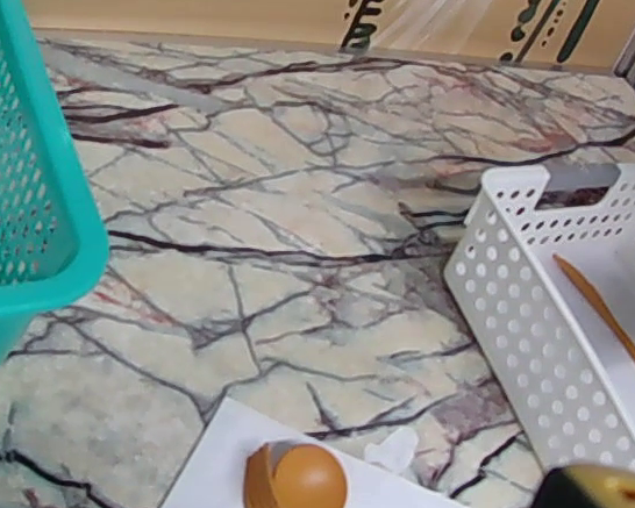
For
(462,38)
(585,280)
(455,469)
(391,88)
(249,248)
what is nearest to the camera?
(455,469)

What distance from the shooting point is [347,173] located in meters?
0.561

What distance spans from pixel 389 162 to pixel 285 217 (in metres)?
0.119

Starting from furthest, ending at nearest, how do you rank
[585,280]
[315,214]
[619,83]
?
[619,83] > [585,280] > [315,214]

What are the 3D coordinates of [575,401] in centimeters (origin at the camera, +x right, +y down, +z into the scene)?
(14.4, 8.5, 40.7)

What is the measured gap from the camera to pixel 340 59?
26.30 inches

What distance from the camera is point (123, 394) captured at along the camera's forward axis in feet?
1.255

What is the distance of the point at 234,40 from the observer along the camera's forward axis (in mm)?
663

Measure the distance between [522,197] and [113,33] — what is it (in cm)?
35.2

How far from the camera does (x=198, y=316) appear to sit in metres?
0.431

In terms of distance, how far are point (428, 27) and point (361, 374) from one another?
1.387ft

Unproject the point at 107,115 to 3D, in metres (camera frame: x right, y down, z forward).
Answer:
(-0.145, -0.095, 0.519)

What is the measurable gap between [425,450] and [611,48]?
0.641m

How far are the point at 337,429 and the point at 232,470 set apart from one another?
0.216ft

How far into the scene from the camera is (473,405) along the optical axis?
455 millimetres

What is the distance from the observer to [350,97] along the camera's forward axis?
0.634 meters

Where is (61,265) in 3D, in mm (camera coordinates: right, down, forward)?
(-105, 6, 308)

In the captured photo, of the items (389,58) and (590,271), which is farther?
(389,58)

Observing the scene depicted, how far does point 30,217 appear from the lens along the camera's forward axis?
1.141ft

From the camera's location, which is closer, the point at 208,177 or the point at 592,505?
the point at 592,505

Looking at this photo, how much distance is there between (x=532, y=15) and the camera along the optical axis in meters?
0.781

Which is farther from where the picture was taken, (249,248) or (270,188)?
(270,188)

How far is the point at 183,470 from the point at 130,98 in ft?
0.944
